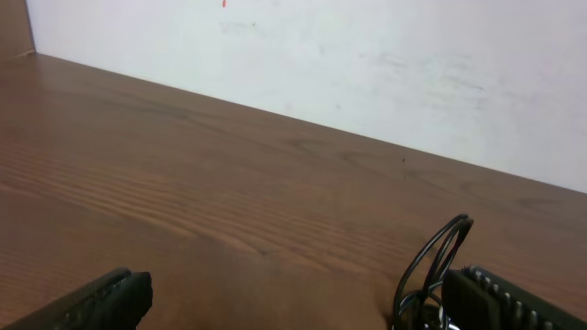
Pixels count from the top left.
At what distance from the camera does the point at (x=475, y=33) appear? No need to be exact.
It's about 52 centimetres away.
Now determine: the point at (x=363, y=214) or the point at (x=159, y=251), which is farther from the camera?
Looks like the point at (x=363, y=214).
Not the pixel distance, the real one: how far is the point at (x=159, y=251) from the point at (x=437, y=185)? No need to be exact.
Straight line: 41 centimetres.
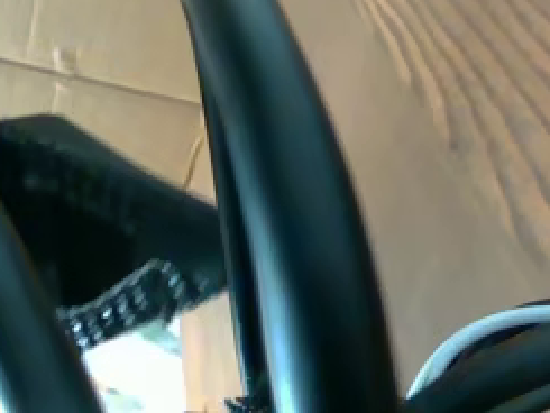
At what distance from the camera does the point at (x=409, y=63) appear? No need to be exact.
It's about 40 centimetres away.
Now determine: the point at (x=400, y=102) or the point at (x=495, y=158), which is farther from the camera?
Looks like the point at (x=400, y=102).
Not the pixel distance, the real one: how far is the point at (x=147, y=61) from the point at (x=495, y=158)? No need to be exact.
Straight line: 60 centimetres.
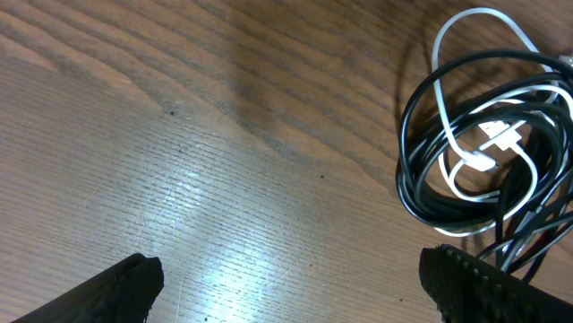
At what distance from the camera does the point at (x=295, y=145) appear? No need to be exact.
It's about 19 centimetres away.
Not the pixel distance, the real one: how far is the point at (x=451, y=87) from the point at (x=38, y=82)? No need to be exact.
Straight line: 25 centimetres.
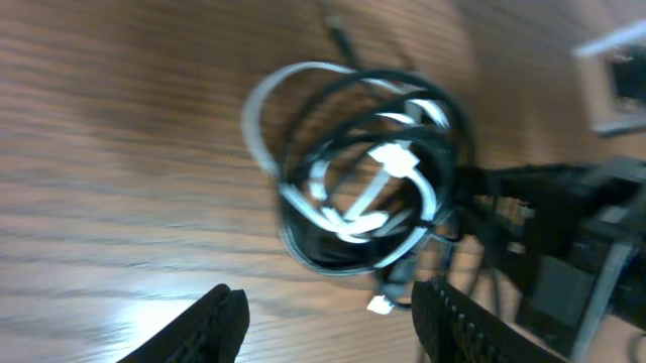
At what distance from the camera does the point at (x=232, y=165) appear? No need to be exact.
It's about 17 centimetres away.
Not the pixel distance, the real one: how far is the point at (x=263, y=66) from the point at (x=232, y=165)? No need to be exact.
Straight line: 5 centimetres.
